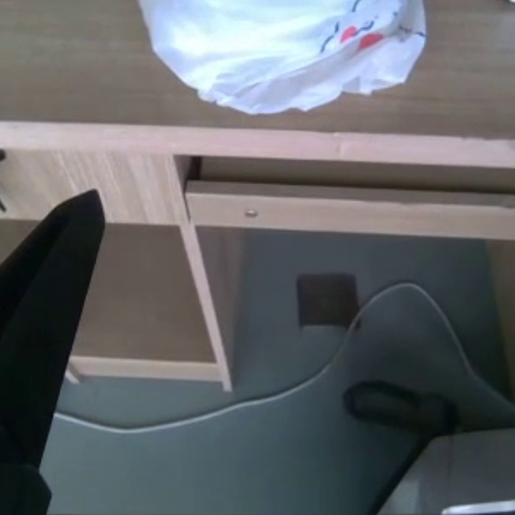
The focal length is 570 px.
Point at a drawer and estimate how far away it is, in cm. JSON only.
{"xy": [469, 206], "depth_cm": 47.4}
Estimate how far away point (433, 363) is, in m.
1.00
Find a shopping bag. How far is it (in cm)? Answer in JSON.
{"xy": [282, 14], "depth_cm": 34.2}
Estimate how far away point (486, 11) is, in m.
0.46
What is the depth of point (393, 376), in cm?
98.8
